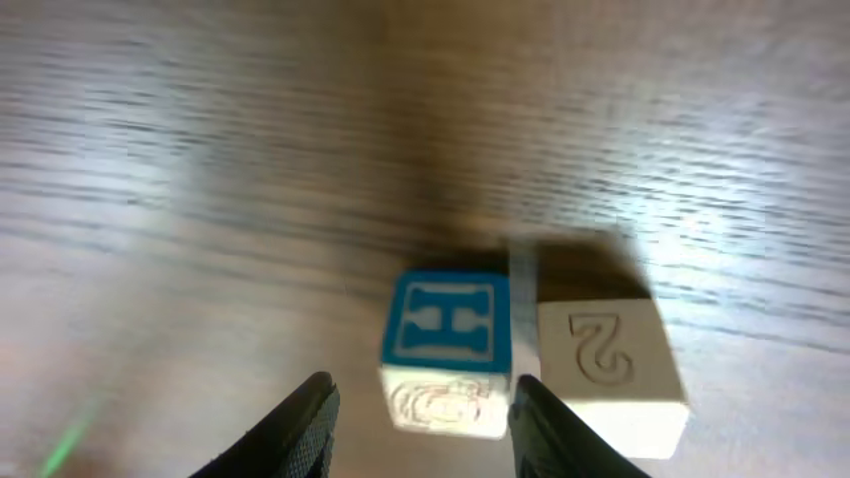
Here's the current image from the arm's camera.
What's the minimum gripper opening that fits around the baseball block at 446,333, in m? 0.029
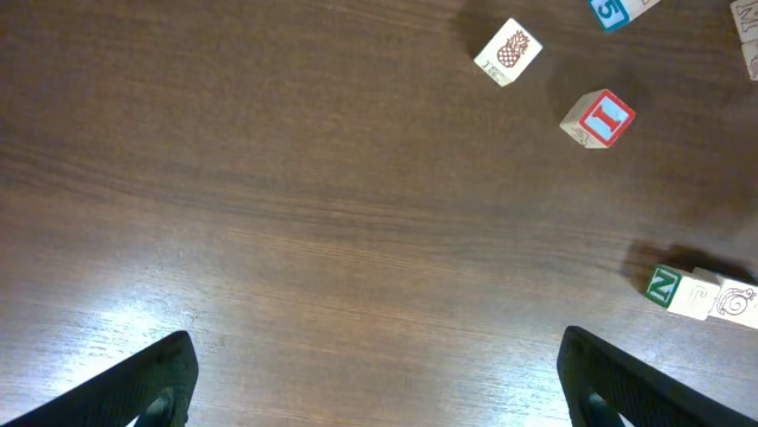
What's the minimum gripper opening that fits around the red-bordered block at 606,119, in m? 0.028
